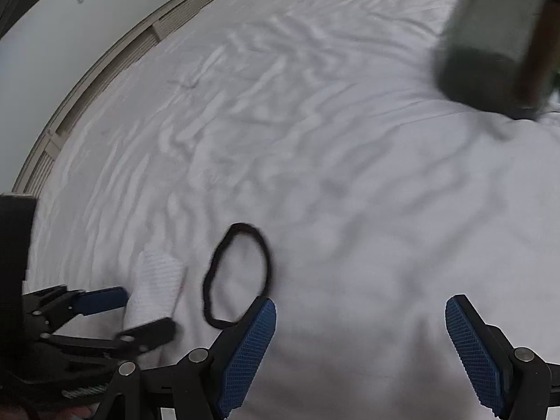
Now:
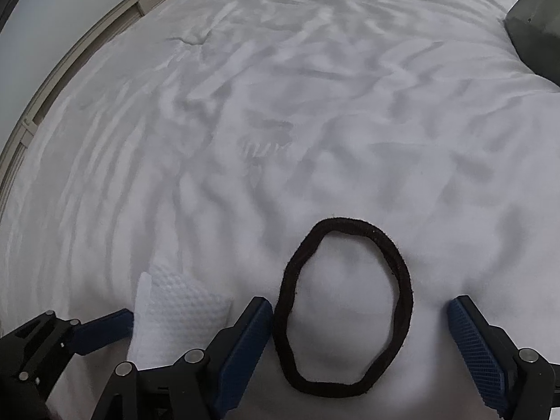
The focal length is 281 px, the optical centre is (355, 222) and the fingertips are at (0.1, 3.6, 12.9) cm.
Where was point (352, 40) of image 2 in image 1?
[288, 90]
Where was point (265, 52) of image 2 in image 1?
[230, 102]
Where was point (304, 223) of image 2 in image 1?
[227, 226]
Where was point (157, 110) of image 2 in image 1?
[157, 146]
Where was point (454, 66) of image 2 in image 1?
[355, 105]
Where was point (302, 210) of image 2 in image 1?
[228, 218]
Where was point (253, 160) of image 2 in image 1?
[209, 185]
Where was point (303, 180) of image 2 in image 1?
[232, 200]
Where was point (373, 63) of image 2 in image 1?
[295, 110]
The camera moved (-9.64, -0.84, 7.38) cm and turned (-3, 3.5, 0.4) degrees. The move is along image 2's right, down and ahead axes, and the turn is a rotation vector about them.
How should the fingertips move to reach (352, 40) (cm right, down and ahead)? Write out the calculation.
Same point in image 1: (288, 90)
Lens distortion: too large to triangulate
Depth by eye: about 21.7 cm
Right of the camera: about -0.3 cm
Down from the camera: about -16.7 cm
From the fingertips = (right, down, depth) - fingertips = (-0.3, -16.7, 21.7) - (0.1, 3.6, 12.9) = (-0.4, -20.3, 8.8) cm
Between the fingers? no
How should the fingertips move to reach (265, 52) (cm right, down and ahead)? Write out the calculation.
Same point in image 1: (230, 102)
Lens distortion: too large to triangulate
Depth by eye: about 22.1 cm
Right of the camera: about -8.6 cm
Down from the camera: about -16.2 cm
From the fingertips = (right, down, depth) - fingertips = (-8.6, -16.2, 22.1) - (0.1, 3.6, 12.9) = (-8.7, -19.8, 9.2) cm
Between the fingers? no
